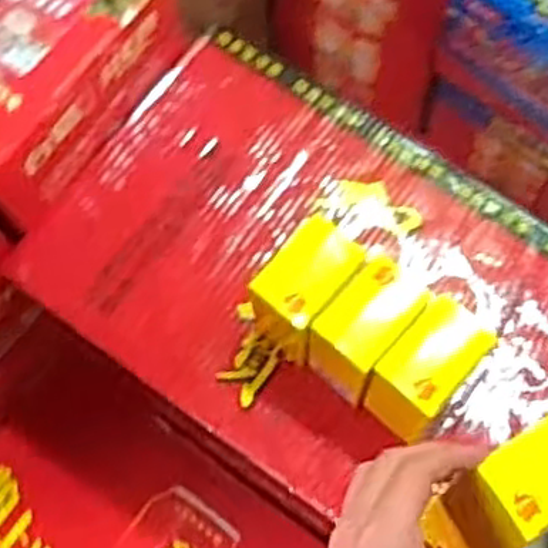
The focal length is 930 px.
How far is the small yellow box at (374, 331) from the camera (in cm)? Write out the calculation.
Opposite edges: (399, 266), (325, 380)
Physical size ≈ 9.2 cm
Size in the image = sqrt((399 - 325)^2 + (380 - 266)^2) = 136 px
Distance = focal length * physical size / size in the image = 930 * 9.2 / 136 = 62.9 cm
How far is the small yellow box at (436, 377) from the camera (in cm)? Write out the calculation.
Opposite edges: (470, 310), (382, 425)
Physical size ≈ 9.5 cm
Size in the image = sqrt((470 - 382)^2 + (425 - 310)^2) = 145 px
Distance = focal length * physical size / size in the image = 930 * 9.5 / 145 = 60.9 cm
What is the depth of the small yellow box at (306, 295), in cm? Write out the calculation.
Opposite edges: (338, 226), (266, 338)
Physical size ≈ 9.1 cm
Size in the image = sqrt((338 - 266)^2 + (338 - 226)^2) = 133 px
Distance = focal length * physical size / size in the image = 930 * 9.1 / 133 = 63.6 cm
